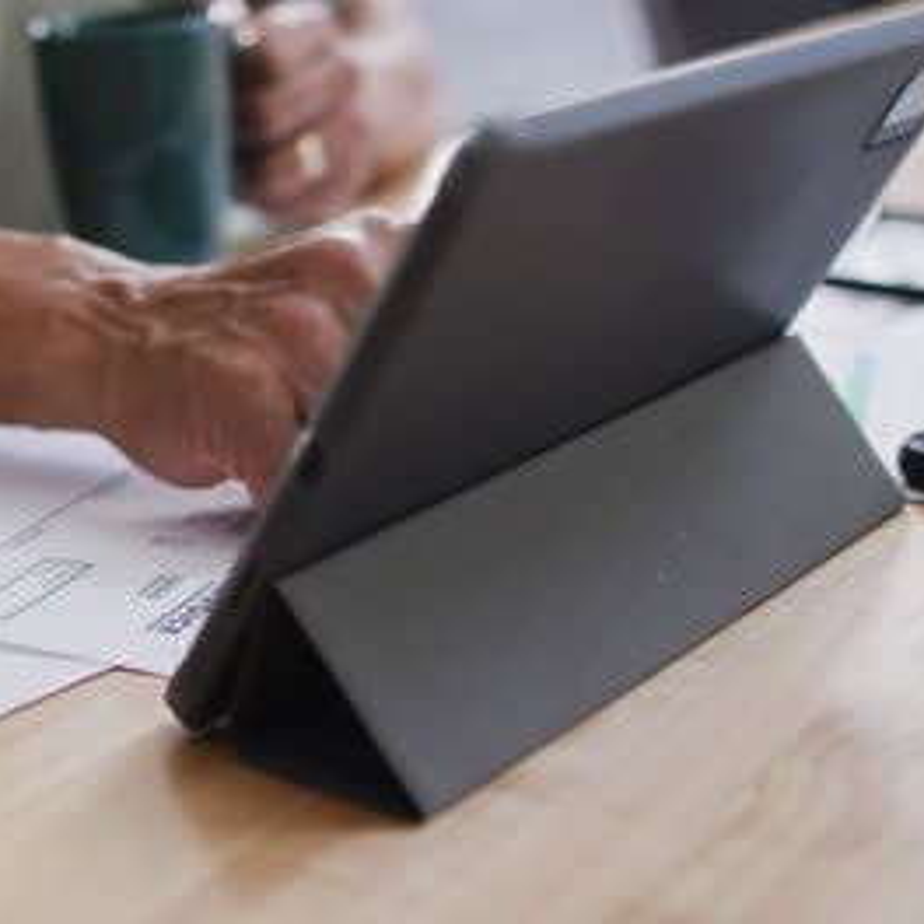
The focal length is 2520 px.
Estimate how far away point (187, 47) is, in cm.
106.8
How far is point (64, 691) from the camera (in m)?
0.751
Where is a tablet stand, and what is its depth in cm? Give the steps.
Pixel: (554, 589)
Endpoints: (246, 757), (855, 428)
Size in pixels = √((855 - 246)² + (757 - 428)²) = 692 px
Physical size ≈ 20.0 cm
Depth = focal length × physical size / size in pixels = 2520 × 20.0 / 692 = 72.8 cm
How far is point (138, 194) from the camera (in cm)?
109.4
